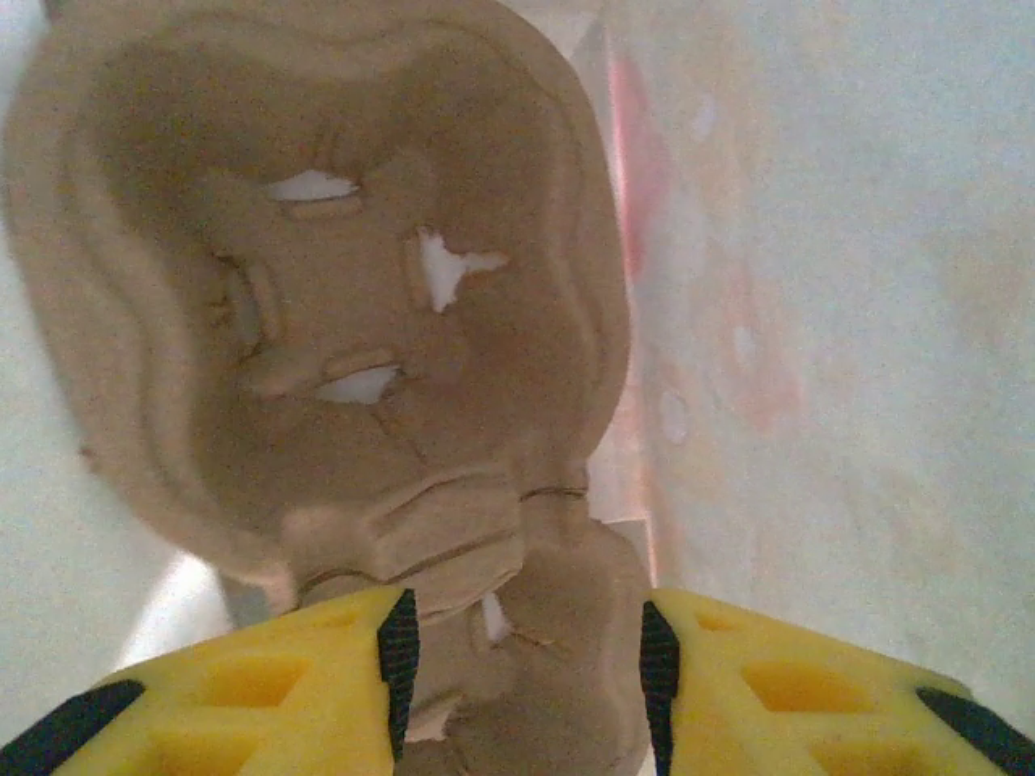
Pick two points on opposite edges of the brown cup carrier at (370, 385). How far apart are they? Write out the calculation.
Physical size: about 12.4 cm
Edge pixels: (75, 409), (625, 366)
Size in the image = sqrt((625 - 75)^2 + (409 - 366)^2) = 552 px
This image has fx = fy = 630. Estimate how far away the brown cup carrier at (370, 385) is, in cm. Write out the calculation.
Depth = focal length * physical size / size in the image = 630 * 12.4 / 552 = 14.2 cm
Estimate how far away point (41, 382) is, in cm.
14.9
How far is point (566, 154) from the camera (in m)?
0.148
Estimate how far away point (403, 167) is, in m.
0.169
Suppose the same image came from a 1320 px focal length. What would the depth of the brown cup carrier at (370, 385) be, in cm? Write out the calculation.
Depth = focal length * physical size / size in the image = 1320 * 12.4 / 552 = 29.7 cm
